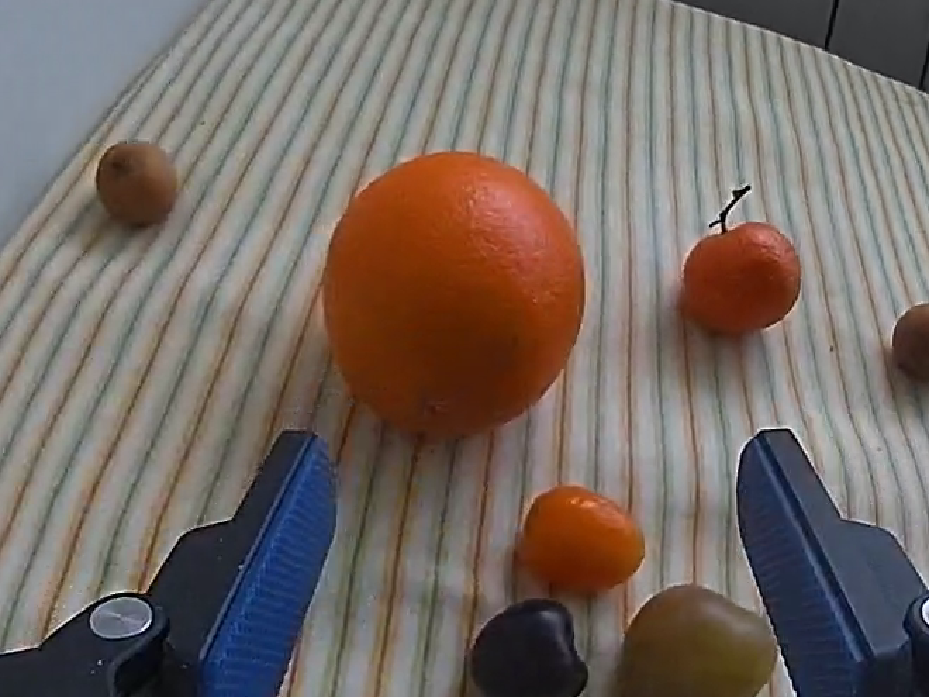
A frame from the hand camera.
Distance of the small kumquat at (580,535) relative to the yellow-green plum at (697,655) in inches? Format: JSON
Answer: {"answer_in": 1.5}
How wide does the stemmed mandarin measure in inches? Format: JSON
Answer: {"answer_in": 1.4}
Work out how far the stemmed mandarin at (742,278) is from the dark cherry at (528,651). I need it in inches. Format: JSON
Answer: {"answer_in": 5.1}
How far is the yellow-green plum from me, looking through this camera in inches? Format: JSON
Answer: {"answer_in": 6.3}
